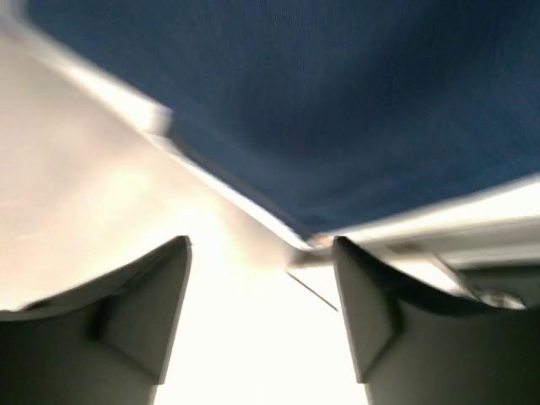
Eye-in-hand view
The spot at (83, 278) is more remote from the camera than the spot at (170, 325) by 15 centimeters.
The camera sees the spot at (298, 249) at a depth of 38 centimeters.
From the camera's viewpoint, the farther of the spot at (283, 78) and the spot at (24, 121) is the spot at (24, 121).
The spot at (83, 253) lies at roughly 28 centimeters from the camera.
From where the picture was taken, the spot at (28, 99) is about 27 centimeters away.
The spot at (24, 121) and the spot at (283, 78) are 24 centimeters apart.
